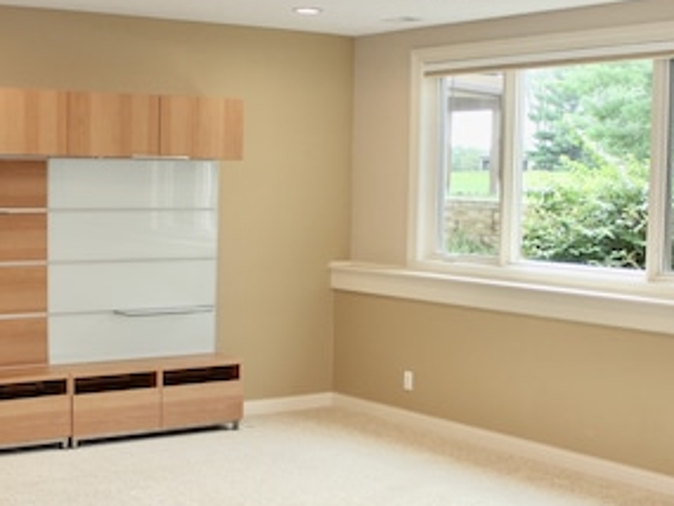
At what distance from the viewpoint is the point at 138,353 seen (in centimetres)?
701

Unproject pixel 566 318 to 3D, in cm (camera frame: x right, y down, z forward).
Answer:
(119, 34, 631)

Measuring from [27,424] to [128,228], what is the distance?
130cm

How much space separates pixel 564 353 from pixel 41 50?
3.27m

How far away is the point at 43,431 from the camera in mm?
6373

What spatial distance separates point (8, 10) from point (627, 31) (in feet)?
10.7

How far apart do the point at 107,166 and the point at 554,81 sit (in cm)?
255

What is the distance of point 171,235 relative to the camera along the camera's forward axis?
280 inches

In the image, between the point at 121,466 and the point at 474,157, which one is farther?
the point at 474,157

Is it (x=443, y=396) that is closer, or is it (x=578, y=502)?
(x=578, y=502)

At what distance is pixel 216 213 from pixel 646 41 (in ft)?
8.79

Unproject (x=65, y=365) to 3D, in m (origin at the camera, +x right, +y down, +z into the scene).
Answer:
(-1.52, 0.63, 6.70)

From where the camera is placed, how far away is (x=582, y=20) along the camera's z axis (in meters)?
6.31

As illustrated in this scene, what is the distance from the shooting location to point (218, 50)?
7.26 metres

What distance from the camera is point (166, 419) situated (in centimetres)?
674

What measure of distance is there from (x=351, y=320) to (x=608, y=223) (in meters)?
1.95

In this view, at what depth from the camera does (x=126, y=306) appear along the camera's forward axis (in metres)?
6.98

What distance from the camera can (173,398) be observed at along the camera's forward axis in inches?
266

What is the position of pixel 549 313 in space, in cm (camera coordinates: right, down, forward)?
(112, 32, 639)

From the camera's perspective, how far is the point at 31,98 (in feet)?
20.7

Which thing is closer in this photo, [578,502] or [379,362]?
[578,502]
